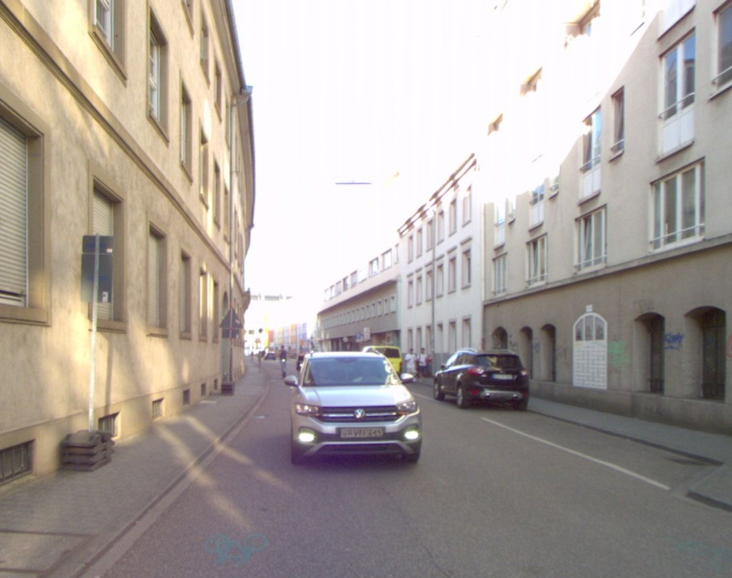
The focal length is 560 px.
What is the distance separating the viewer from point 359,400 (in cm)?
762

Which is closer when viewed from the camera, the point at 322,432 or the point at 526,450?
the point at 322,432

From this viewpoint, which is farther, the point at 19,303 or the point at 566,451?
the point at 566,451

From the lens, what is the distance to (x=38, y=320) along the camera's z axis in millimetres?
6061

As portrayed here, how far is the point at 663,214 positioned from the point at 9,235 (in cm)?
1252

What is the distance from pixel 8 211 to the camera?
232 inches

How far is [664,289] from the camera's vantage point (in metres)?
12.8

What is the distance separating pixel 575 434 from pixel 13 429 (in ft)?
35.7

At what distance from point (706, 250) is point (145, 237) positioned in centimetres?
1044

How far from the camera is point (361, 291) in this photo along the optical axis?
51.9 metres

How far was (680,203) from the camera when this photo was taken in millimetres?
12601

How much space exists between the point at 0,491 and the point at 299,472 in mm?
3653

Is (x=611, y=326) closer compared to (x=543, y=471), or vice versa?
(x=543, y=471)

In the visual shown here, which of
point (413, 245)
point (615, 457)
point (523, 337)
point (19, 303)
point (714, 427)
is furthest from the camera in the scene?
point (413, 245)

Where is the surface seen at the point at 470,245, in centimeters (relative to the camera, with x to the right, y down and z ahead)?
(437, -178, 2640)

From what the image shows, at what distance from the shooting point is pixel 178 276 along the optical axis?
13057 millimetres

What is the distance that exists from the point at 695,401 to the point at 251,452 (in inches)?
347

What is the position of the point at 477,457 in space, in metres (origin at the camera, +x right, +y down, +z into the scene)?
(1.72, 2.71, 9.09)

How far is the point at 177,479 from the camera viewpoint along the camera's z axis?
6782 mm

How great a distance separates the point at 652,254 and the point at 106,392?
38.1 feet

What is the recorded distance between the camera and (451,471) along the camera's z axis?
782 cm

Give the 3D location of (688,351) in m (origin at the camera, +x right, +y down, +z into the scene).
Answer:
(6.23, 1.32, 12.03)

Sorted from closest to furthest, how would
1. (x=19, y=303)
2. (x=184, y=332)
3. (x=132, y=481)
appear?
(x=19, y=303) → (x=132, y=481) → (x=184, y=332)
